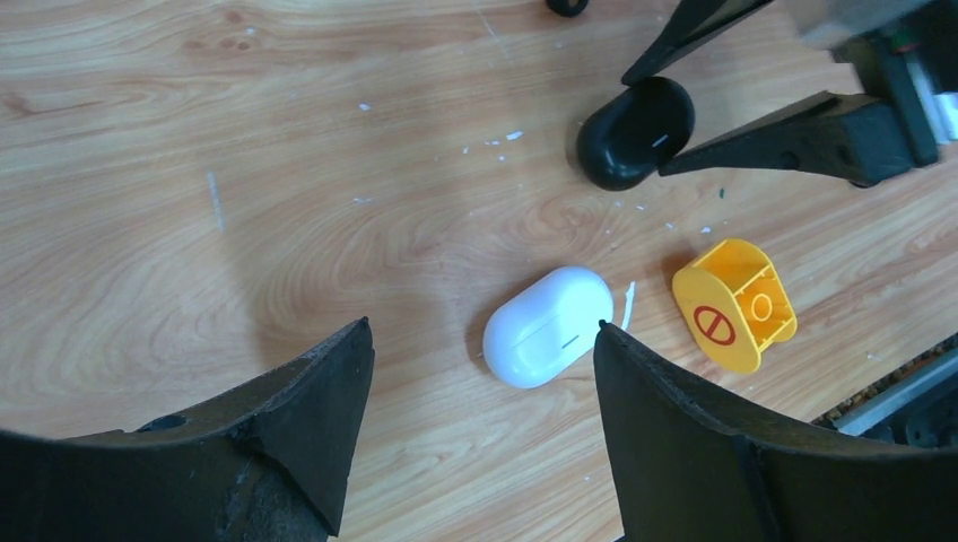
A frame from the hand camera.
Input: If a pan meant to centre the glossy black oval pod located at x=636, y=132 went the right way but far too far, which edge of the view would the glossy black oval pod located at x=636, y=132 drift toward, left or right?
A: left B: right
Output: A
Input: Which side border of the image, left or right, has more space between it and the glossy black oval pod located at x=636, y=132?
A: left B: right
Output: A
